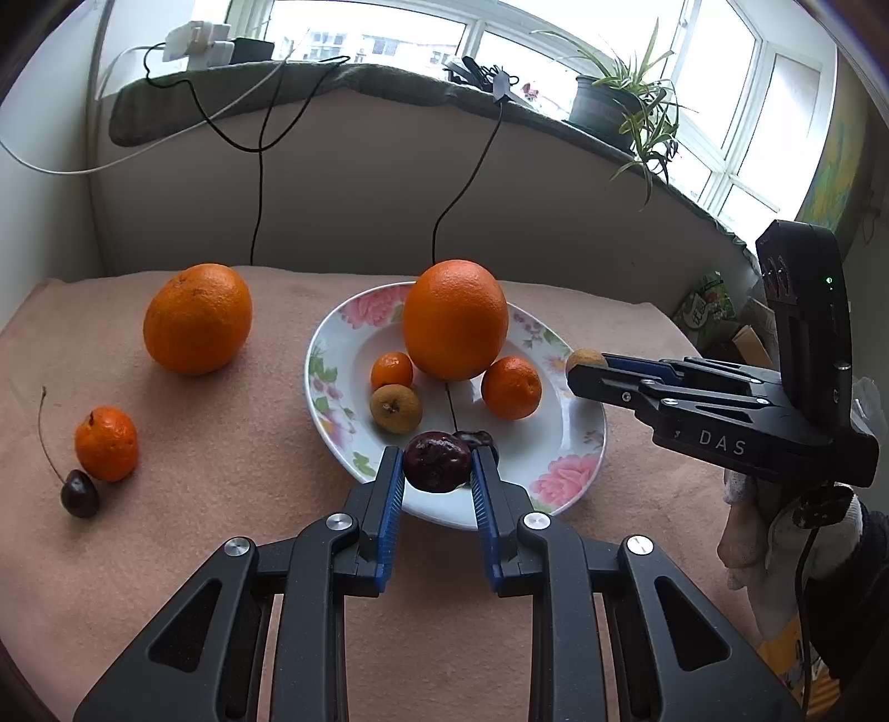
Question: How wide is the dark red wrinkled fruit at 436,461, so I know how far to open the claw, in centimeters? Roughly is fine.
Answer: Somewhere near 2 cm.

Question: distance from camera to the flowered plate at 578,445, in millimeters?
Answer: Somewhere near 180 mm.

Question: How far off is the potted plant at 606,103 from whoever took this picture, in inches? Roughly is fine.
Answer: It's roughly 15 in from the lens.

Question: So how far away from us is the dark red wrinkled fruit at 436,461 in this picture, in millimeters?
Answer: The dark red wrinkled fruit at 436,461 sits about 108 mm away.

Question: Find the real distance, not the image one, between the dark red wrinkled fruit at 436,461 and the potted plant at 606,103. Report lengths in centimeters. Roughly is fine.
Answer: ~60 cm

